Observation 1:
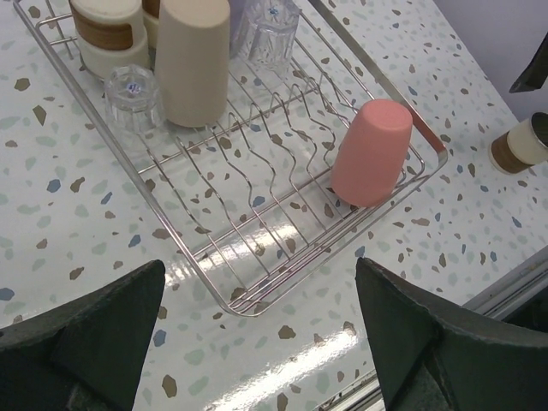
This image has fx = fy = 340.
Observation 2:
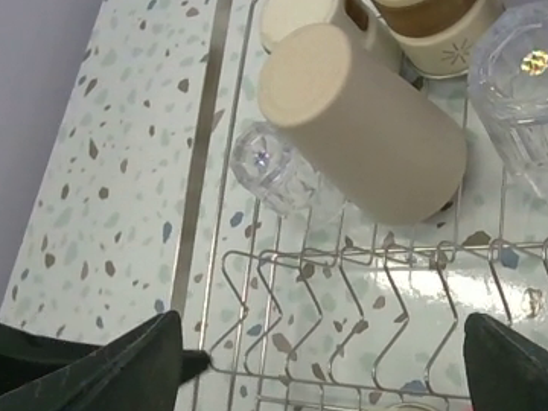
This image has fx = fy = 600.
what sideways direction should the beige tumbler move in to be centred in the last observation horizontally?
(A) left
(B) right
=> A
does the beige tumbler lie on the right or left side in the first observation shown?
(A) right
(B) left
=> B
